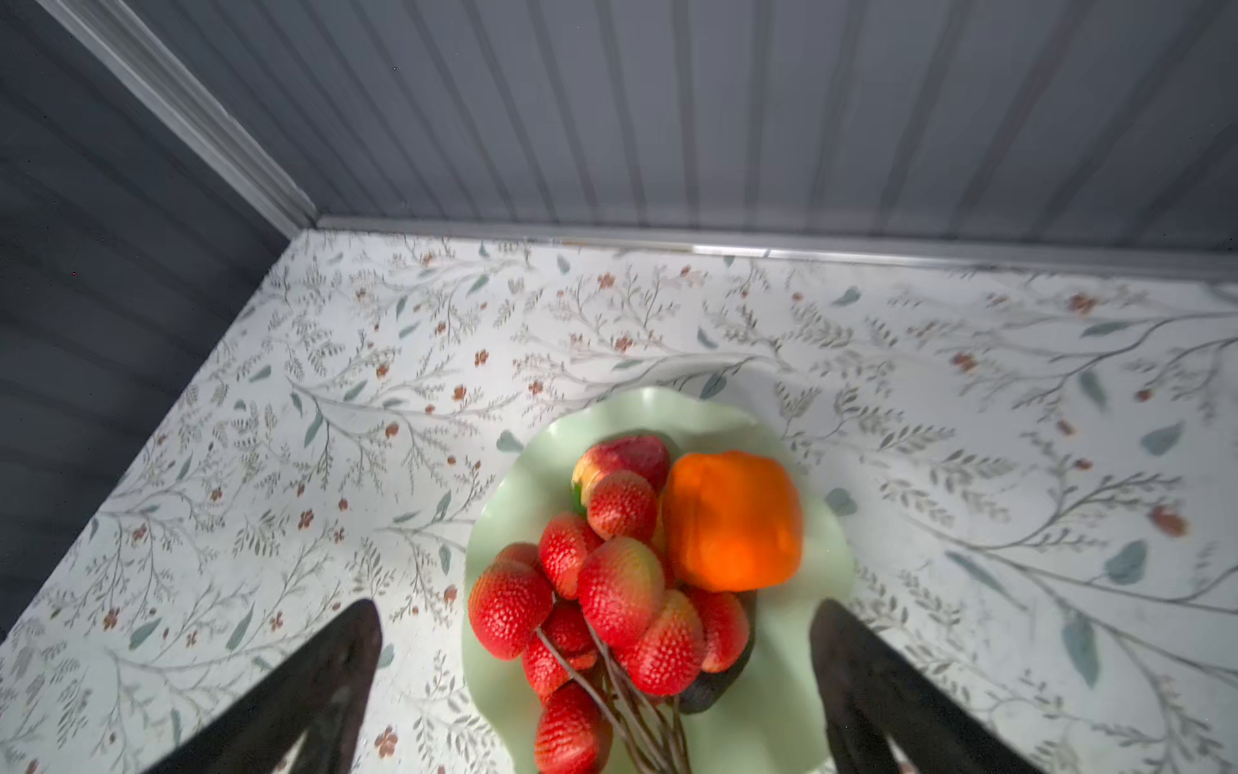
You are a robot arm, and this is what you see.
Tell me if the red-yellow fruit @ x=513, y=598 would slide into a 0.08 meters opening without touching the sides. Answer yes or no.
Yes.
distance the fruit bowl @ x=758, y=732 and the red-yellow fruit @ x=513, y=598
0.142 meters.
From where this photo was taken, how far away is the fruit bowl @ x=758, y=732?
0.221 meters.
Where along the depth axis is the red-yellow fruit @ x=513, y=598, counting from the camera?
0.208 meters.
